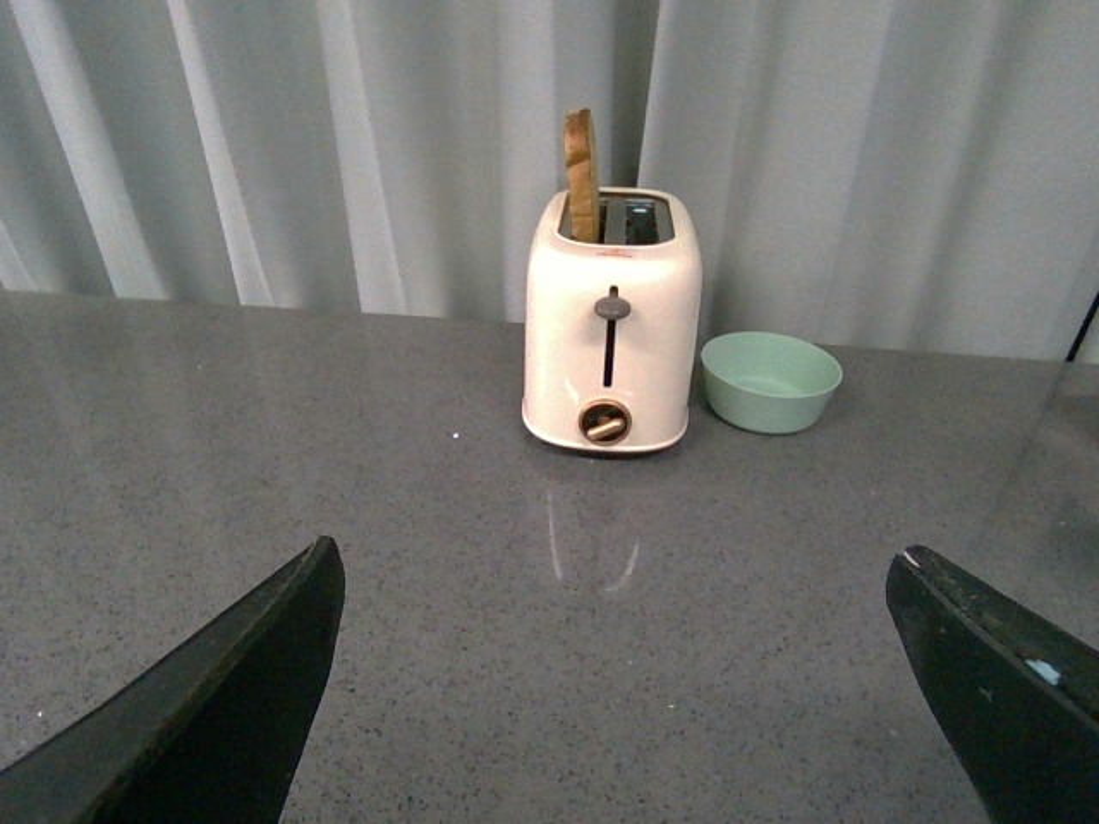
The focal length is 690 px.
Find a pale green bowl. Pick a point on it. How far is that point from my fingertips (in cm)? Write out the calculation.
Where the fingertips would meet: pixel (609, 566), depth ≈ 10.2 cm
Pale green bowl: pixel (770, 380), depth ≈ 65.7 cm
Ahead = object depth - fingertip depth = 65.7 - 10.2 = 55.5 cm
Right of the fingertips ≈ 20.3 cm
Down from the fingertips ≈ -6.1 cm
Straight-line distance = sqrt(ahead^2 + right^2 + down^2) = sqrt(55.5^2 + 20.3^2 + (-6.1)^2) = 59.4 cm
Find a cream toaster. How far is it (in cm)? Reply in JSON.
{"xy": [613, 321], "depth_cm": 47.0}
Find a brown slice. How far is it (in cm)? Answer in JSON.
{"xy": [582, 175], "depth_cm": 50.4}
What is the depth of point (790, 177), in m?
0.66
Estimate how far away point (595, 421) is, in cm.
51.2
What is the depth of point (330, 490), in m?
0.51
